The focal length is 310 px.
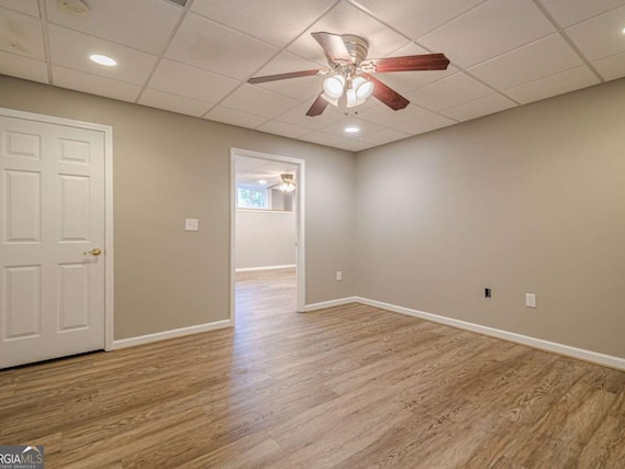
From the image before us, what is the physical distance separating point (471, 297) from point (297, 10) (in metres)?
3.36

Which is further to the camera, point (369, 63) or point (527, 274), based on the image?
point (527, 274)

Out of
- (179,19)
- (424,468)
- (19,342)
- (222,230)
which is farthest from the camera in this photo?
(222,230)

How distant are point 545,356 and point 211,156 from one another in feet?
13.4

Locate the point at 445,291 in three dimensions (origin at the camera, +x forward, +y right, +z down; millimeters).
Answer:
(3874, 1698, 727)

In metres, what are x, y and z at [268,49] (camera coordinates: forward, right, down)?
(2.23, -0.31, -1.32)

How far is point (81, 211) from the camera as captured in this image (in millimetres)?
3016

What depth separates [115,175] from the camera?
10.4ft

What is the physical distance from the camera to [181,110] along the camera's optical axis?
3.41 metres

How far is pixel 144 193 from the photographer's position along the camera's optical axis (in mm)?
3318

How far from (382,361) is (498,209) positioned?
210cm

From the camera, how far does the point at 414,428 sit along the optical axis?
1857 mm

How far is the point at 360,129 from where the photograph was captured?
389 centimetres

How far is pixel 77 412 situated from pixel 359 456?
1849 millimetres

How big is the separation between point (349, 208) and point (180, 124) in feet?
8.90

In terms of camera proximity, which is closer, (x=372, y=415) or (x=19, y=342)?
(x=372, y=415)

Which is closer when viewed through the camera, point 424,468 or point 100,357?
point 424,468

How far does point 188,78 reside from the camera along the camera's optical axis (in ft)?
8.77

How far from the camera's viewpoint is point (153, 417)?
2.02 metres

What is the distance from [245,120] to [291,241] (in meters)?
6.40

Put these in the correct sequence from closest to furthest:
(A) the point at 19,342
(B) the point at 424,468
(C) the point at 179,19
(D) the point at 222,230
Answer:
(B) the point at 424,468 < (C) the point at 179,19 < (A) the point at 19,342 < (D) the point at 222,230

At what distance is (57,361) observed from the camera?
2904 mm

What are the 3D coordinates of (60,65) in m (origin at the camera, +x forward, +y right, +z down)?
(2.51, -1.96, -1.32)
